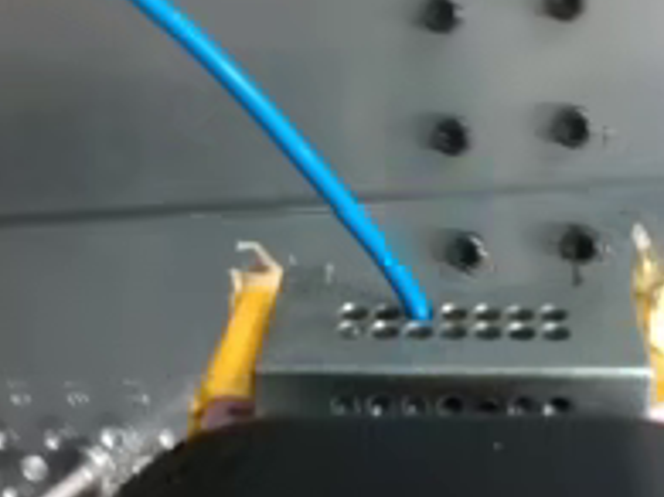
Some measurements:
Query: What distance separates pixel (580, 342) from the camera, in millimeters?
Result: Along the camera's viewing axis, pixel (580, 342) is 108mm out.
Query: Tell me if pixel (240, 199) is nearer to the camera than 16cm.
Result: No.
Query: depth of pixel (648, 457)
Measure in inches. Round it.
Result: Measured from the camera, pixel (648, 457) is 3in away.
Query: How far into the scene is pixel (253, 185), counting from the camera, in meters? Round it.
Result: From where the picture was taken, pixel (253, 185) is about 0.28m away.
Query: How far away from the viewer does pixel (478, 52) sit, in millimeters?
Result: The camera sees pixel (478, 52) at a depth of 250mm.
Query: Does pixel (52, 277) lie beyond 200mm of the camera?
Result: Yes.
